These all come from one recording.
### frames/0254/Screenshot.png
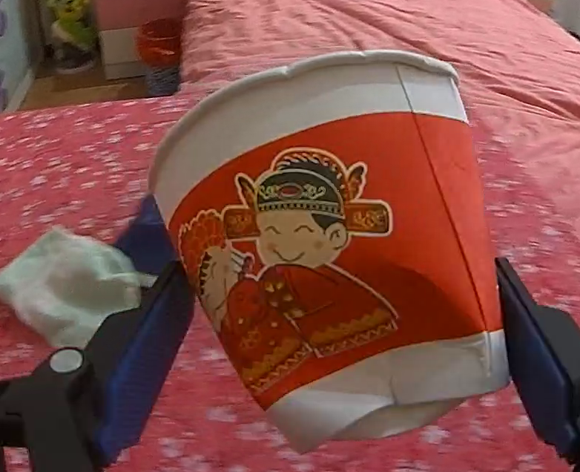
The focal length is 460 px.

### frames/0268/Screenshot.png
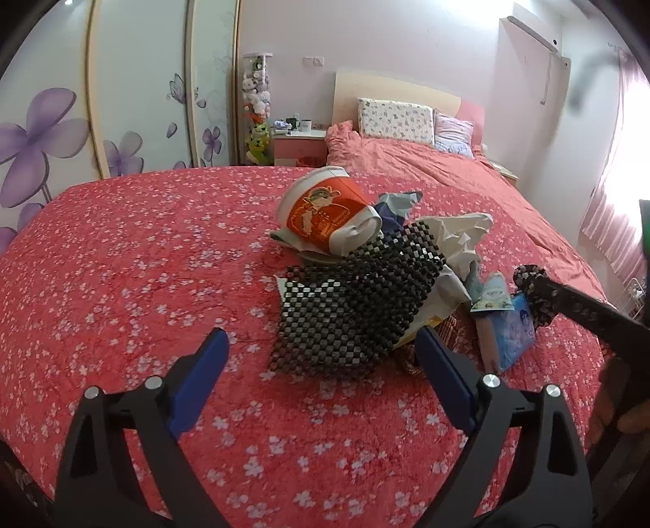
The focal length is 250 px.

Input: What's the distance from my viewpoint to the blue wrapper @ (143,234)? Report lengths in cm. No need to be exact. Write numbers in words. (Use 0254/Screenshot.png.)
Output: twenty-seven centimetres
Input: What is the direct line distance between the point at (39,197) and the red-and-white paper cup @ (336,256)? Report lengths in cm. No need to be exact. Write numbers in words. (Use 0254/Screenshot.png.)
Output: thirty-three centimetres
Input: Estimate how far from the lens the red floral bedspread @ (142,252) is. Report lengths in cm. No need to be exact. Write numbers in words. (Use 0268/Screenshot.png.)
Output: twenty-four centimetres
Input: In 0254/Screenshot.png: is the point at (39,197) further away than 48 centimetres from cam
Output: no
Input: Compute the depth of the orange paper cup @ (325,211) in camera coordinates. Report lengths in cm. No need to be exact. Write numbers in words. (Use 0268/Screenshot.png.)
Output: twenty-three centimetres
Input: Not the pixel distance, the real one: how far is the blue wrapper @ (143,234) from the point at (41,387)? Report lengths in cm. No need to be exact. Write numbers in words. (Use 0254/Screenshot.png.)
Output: twenty-one centimetres
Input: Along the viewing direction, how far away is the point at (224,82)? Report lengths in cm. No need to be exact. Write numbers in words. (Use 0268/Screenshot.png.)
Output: one hundred forty-four centimetres
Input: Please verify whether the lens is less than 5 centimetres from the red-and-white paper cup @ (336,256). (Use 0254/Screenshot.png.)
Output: no
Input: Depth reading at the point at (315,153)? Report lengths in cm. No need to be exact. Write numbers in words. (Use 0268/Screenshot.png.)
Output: one hundred eighty-one centimetres
